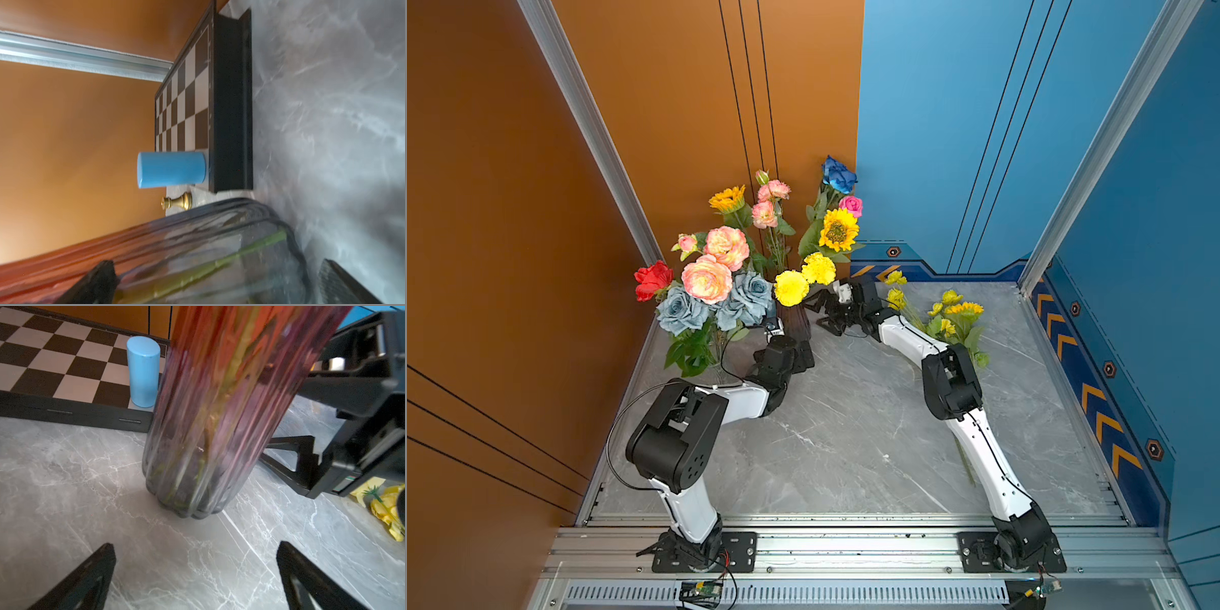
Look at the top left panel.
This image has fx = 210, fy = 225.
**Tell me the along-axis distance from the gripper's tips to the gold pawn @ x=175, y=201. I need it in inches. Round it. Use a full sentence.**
The axial distance from the jaws to the gold pawn @ x=175, y=201 is 8 inches.

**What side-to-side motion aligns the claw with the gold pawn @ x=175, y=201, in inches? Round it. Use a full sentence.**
The side offset from the fingertips to the gold pawn @ x=175, y=201 works out to 3 inches to the left.

